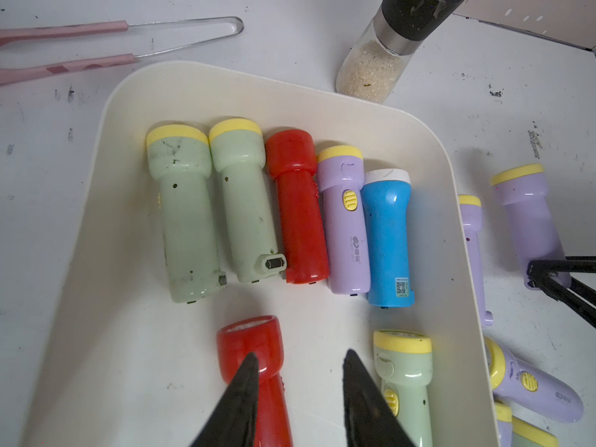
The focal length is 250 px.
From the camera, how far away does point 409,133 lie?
220mm

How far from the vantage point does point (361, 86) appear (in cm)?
26.3

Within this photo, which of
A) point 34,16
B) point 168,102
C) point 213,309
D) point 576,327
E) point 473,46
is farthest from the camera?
point 473,46

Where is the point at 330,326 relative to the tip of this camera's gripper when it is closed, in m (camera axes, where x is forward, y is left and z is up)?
(0.128, -0.028, -0.037)

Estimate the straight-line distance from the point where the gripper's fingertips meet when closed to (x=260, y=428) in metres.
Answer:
0.100

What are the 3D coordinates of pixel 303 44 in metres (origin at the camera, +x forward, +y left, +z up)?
(0.304, -0.007, 0.205)

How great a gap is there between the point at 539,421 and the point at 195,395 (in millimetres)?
340

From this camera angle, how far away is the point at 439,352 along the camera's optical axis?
0.202 m

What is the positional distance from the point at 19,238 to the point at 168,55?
0.194m

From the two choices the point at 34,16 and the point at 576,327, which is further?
the point at 576,327

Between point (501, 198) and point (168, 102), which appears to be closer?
point (168, 102)

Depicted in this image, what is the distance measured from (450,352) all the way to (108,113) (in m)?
0.279

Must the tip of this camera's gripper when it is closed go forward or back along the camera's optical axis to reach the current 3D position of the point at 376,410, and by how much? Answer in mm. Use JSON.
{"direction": "back", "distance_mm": 29}

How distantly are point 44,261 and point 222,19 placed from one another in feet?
0.877

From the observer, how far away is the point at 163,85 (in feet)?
0.562

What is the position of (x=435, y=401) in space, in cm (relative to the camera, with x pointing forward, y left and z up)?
(20.0, -10.9, -13.2)

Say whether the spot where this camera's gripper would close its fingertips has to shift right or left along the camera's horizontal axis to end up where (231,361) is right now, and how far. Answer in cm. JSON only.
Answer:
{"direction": "left", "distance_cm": 4.4}

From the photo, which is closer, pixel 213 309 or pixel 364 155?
pixel 213 309

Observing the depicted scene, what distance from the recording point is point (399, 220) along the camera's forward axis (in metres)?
0.228

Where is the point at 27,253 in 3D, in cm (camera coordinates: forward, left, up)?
(18.1, 19.4, -2.0)

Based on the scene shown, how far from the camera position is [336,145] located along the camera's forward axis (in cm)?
23.9

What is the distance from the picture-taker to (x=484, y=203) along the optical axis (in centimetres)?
31.9

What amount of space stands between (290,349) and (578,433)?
1.085 feet

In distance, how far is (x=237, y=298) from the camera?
0.209 m

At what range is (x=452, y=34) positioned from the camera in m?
0.396

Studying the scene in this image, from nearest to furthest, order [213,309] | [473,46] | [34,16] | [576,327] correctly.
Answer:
[213,309]
[34,16]
[576,327]
[473,46]

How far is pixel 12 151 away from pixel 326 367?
29.7 centimetres
